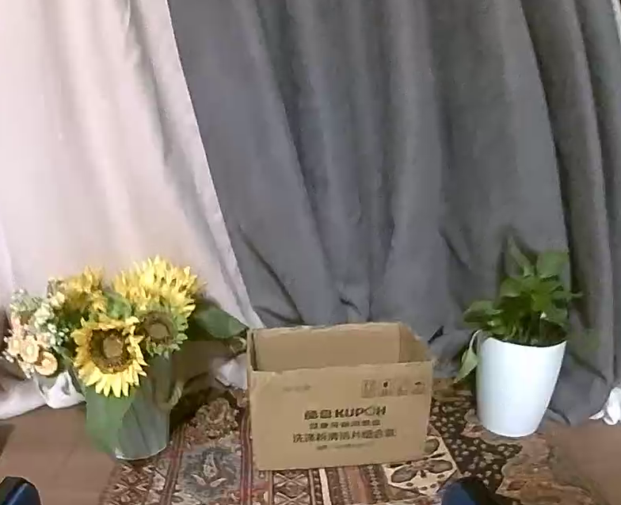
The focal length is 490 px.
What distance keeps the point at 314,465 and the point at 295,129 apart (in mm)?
466

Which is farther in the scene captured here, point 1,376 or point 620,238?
point 1,376

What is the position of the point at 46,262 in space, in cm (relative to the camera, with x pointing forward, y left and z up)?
(67.2, 40.3, -0.4)

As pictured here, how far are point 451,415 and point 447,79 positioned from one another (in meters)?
0.520

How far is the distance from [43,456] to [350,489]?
0.460 m

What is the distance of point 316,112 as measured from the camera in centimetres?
67.4

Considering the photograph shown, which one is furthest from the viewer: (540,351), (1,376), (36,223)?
(1,376)

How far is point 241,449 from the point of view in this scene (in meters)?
0.640

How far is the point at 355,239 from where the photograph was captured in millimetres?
740

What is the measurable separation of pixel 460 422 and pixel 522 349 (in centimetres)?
16.7

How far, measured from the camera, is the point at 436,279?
0.738 m

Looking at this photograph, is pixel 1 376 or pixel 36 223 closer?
pixel 36 223

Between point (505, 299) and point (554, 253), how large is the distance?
11.6cm

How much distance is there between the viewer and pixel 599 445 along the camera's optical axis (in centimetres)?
60.8

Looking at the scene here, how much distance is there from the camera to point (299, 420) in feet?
1.875

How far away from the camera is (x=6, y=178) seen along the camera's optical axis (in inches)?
25.19

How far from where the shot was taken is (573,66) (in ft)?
1.891

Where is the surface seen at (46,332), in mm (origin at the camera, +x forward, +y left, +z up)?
(506, 309, -86)

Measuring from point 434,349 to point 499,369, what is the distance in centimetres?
18.3

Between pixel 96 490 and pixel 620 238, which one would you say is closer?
pixel 96 490

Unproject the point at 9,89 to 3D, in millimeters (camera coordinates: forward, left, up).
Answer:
(614, 440, 272)

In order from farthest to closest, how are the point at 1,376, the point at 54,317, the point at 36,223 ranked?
the point at 1,376 → the point at 36,223 → the point at 54,317

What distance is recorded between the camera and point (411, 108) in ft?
2.124
